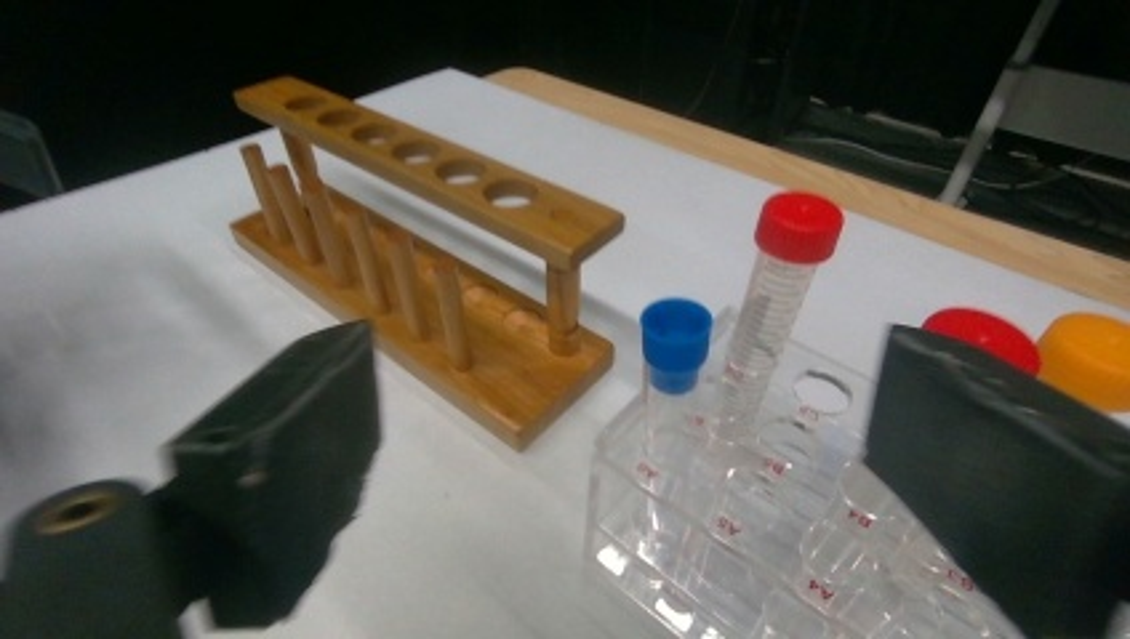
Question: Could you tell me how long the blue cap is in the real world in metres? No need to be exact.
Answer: 0.02m

